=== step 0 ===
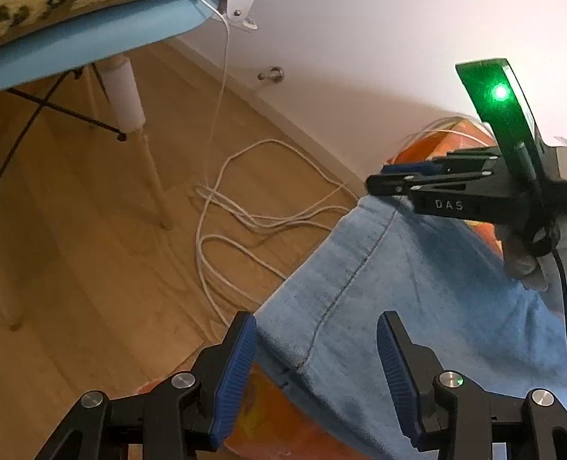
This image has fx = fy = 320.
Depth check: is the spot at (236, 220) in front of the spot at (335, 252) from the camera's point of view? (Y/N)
N
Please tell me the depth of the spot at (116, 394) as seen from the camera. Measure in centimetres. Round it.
39 cm
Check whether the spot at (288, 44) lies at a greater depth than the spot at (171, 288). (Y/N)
Y
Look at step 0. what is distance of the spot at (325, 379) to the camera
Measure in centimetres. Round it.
13 cm
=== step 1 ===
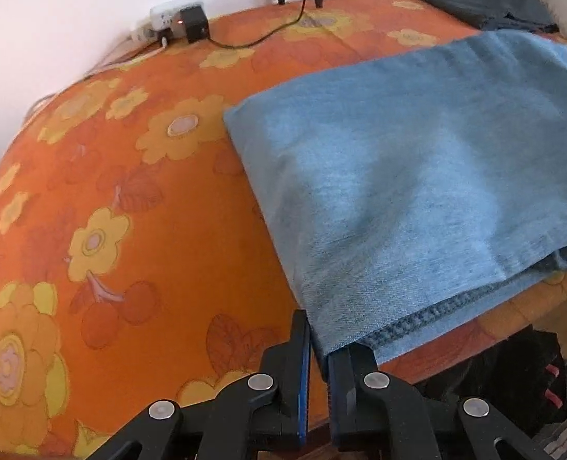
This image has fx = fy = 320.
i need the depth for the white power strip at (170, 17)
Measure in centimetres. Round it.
42 cm
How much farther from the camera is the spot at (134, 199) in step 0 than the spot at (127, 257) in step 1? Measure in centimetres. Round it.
39 cm
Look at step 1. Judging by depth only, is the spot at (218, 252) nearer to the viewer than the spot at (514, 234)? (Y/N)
N
